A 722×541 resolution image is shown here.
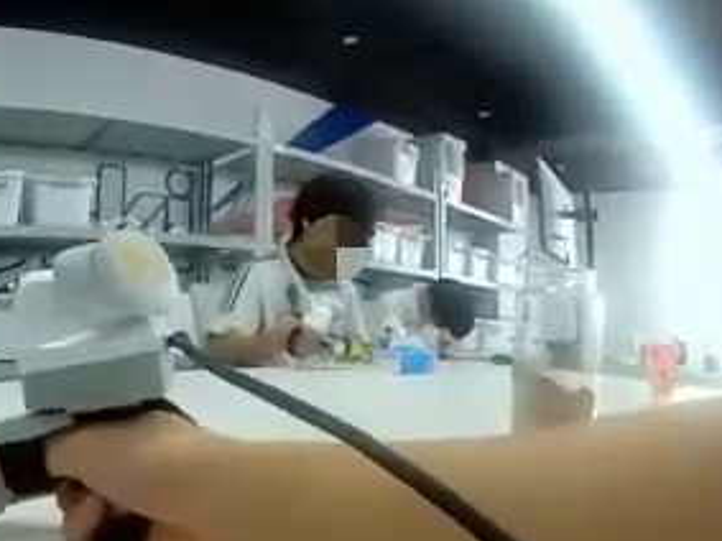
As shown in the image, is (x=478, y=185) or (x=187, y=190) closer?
(x=187, y=190)

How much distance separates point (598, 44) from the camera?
135.86 inches

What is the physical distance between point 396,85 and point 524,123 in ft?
4.762

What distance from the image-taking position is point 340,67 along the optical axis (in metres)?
3.867

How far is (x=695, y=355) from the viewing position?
305.1 centimetres

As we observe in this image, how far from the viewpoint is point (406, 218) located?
4.519 metres

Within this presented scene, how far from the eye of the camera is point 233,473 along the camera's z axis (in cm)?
19.6

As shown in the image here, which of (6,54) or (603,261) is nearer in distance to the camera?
(6,54)

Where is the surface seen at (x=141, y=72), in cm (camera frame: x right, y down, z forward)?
(-126.6, -129.3, 299.8)

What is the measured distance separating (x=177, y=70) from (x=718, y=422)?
355.4 centimetres

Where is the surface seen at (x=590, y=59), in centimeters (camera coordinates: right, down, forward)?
(176.6, -170.4, 367.6)

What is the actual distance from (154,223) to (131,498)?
315.6 centimetres

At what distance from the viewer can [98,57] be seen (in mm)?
2787

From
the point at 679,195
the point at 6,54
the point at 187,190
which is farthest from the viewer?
the point at 679,195

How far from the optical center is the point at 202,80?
3.325 m

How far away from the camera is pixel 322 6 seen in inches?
121.47

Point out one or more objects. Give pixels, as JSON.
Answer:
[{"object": "glass container", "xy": [554, 371]}, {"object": "black cable", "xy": [483, 524]}]

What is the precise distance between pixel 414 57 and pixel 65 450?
4011 millimetres
